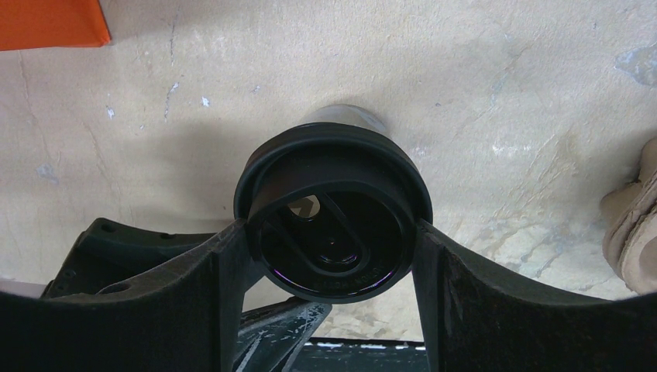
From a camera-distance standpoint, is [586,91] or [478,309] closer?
[478,309]

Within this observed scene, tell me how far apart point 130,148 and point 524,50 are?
0.265 meters

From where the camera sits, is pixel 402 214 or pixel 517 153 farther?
pixel 517 153

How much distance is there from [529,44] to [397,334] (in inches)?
10.20

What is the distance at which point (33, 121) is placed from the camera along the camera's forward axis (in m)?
0.234

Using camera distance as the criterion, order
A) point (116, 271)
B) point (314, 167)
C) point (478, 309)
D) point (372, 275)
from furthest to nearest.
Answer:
point (116, 271) → point (372, 275) → point (314, 167) → point (478, 309)

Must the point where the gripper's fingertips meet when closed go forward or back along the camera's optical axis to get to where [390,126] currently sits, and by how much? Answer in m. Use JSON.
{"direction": "forward", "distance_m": 0.071}

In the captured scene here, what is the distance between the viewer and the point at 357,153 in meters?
0.131

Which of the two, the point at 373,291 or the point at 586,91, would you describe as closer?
the point at 373,291

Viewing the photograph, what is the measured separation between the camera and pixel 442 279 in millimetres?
104

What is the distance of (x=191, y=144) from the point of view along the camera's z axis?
23.5 cm

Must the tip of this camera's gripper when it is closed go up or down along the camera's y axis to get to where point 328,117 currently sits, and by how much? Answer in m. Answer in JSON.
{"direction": "up", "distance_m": 0.060}

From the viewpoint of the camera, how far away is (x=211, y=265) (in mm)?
99

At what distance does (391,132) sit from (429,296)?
0.420 feet

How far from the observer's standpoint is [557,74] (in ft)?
0.649

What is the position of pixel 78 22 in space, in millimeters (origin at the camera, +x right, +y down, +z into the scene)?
(-150, -99, 194)

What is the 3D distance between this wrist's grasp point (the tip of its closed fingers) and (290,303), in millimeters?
42

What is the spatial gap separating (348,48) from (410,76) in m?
0.041

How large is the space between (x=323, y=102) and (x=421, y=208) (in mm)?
107

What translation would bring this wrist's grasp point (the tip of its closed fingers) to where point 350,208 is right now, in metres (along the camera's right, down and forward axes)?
(0.008, -0.009, -0.014)

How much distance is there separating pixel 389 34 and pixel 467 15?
44 mm

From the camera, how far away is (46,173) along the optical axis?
25.4cm

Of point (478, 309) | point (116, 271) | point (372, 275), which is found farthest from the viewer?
point (116, 271)

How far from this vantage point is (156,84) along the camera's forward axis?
0.216m

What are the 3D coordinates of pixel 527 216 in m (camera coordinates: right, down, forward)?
(0.142, 0.018, 0.246)

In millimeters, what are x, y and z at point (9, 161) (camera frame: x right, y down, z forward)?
(-245, -23, 251)

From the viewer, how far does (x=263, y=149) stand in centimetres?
13.6
